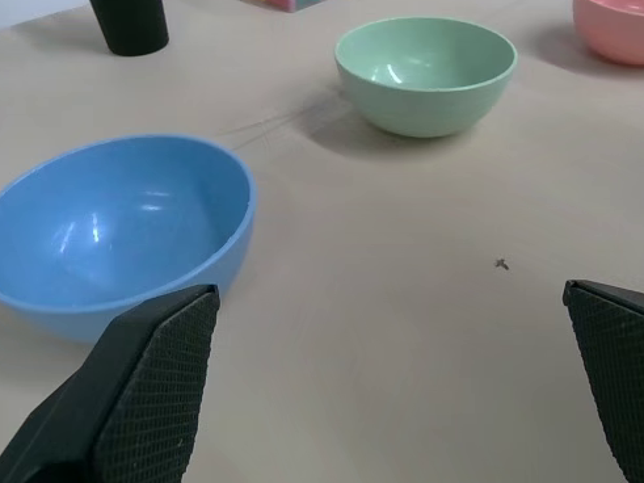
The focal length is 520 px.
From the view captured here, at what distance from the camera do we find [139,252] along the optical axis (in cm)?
29.5

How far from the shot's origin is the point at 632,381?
7.7cm

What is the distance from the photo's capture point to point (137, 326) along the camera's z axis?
0.250ft

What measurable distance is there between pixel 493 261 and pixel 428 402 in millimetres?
103

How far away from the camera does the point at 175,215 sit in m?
0.309

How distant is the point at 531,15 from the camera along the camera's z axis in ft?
1.904

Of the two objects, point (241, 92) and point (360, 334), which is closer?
point (360, 334)

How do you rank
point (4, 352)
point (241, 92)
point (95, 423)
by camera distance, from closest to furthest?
point (95, 423) → point (4, 352) → point (241, 92)

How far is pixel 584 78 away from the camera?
1.491 ft

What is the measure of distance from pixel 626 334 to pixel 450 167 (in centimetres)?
29.5

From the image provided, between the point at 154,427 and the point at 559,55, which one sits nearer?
the point at 154,427

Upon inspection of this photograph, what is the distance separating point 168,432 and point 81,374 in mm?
16

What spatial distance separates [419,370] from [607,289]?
0.158 metres

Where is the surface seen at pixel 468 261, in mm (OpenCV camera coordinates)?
(85, 12, 293)

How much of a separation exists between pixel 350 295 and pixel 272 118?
21.0 cm

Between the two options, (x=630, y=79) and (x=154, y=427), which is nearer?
(x=154, y=427)

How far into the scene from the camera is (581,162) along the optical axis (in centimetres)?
36.1

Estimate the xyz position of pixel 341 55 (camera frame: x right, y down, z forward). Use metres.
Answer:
(0.016, -0.141, 0.397)

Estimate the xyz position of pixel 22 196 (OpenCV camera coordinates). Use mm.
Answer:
(-158, -24, 279)

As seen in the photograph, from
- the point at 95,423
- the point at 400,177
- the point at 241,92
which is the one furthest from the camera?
the point at 241,92

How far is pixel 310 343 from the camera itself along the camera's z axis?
25.5 centimetres

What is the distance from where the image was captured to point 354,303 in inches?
10.76

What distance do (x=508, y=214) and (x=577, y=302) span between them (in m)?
0.237
